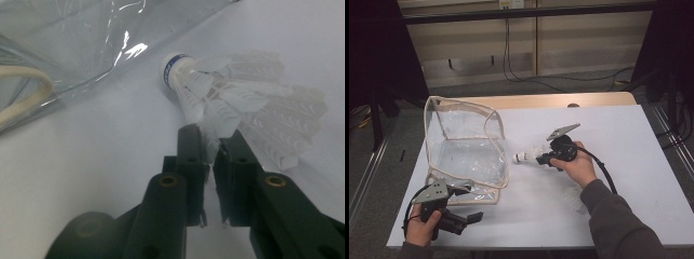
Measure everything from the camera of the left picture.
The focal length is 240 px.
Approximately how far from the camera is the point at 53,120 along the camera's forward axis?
18.6 cm

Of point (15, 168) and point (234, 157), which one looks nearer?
point (234, 157)

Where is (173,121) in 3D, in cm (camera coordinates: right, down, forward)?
(0.1, -0.6, 16.3)

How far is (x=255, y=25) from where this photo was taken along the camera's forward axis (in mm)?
192

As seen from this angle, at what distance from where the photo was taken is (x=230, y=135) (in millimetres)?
92

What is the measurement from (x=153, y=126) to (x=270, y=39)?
11.5cm

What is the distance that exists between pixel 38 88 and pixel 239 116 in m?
0.160

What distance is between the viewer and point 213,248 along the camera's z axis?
0.120 m

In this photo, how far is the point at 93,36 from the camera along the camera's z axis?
8.93 inches

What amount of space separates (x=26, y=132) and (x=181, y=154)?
155mm

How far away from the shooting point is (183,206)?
0.203 ft

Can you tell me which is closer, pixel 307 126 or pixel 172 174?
pixel 172 174

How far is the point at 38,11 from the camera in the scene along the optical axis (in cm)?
27.0

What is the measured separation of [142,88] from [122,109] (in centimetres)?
2.3

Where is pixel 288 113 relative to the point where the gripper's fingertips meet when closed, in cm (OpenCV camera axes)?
(4.5, -1.5, 0.6)

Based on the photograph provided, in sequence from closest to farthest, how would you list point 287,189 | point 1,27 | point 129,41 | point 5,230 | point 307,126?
point 287,189 < point 307,126 < point 5,230 < point 129,41 < point 1,27

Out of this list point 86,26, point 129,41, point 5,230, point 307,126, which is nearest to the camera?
point 307,126

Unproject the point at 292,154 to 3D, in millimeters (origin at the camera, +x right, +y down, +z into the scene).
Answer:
(61, 12, 116)

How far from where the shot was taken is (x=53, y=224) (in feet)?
0.478

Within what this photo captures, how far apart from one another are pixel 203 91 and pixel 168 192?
0.062 meters

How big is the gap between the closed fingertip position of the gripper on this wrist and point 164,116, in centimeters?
6.0

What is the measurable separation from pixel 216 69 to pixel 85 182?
10.8 cm

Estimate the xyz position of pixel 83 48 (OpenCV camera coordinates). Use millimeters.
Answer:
(-82, -75, 221)

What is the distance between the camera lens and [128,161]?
0.155m

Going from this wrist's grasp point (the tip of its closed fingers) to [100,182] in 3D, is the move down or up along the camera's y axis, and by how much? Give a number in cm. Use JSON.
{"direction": "down", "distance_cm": 2.7}

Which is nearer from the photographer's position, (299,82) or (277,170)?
(277,170)

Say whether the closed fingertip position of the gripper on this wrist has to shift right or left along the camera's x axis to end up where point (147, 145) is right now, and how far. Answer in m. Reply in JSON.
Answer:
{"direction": "left", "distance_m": 0.032}
